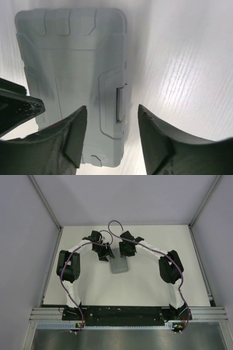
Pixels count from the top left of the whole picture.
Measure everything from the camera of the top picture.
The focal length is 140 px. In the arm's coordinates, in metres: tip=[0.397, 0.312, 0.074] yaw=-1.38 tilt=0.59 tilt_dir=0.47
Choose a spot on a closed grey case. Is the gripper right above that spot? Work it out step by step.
Closed grey case: pixel (73, 73)
Going straight down, the gripper lands at: (114, 104)
Error right in the picture ≈ -0.045 m
Error up in the picture ≈ 0.034 m
Picture right, in the arm's axes = (cos(yaw), sin(yaw)) = (cos(-1.38), sin(-1.38)) = (0.190, -0.982)
Picture up, in the arm's axes = (-sin(yaw), cos(yaw)) = (0.982, 0.190)
Move = error right × picture right + error up × picture up = -0.045 × (0.190, -0.982) + 0.034 × (0.982, 0.190) = (0.025, 0.051) m
New position = tip + move = (0.397, 0.312) + (0.025, 0.051) = (0.422, 0.363) m
Distance to move = √(0.025² + 0.051²) = 0.057 m
Lined up (within 0.02 m)? 0.057 ≥ 0.02, so no
